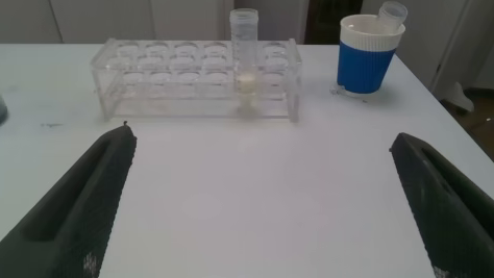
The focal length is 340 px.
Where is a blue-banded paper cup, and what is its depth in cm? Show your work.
Position in the image: (368, 46)
Endpoints: (349, 94), (376, 16)
Size in the image = √((376 - 349)² + (94 - 16)²) = 83 px
Physical size ≈ 10.5 cm
Depth = focal length × physical size / size in the image = 340 × 10.5 / 83 = 43.0 cm
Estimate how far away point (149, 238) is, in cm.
28.2
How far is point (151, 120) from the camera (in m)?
0.415
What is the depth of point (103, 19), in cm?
134.1
